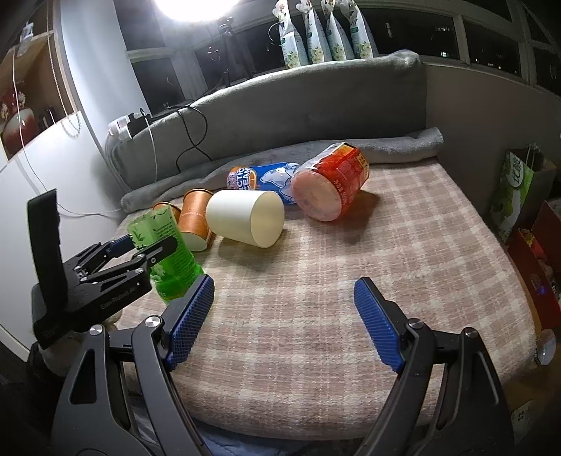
Please determine whether point [305, 131] is closer to the camera than the red tub located at [329, 185]. True or false? -> False.
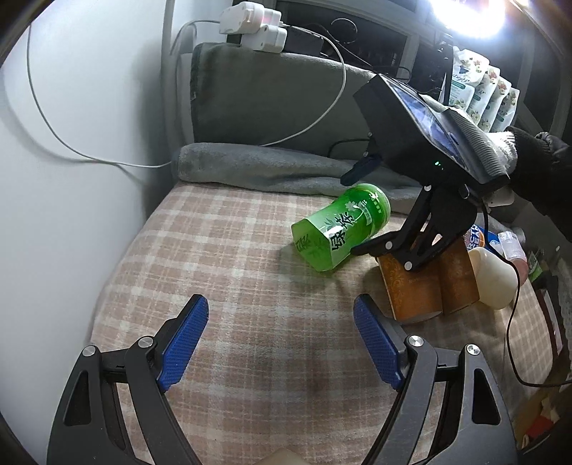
Please determine whether the folded grey towel located at [268, 167] is closer to the camera than the green plastic cup located at [340, 227]. True or false? -> False.
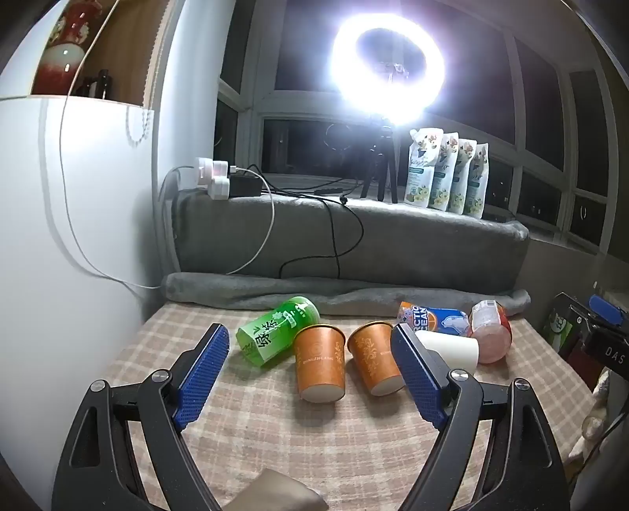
Please determine whether the green cup located at [275, 332] is closer to the camera than the tripod located at [384, 157]. True or false? -> True.
